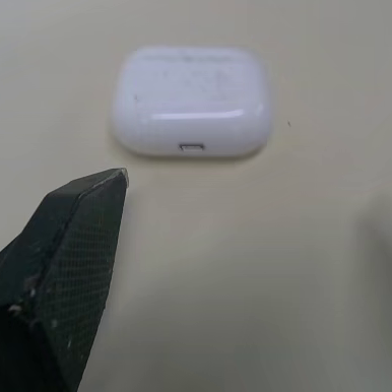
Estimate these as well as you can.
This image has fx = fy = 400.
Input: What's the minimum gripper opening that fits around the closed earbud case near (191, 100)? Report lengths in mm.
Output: 51 mm
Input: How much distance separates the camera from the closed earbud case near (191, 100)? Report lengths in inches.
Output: 4.9 in
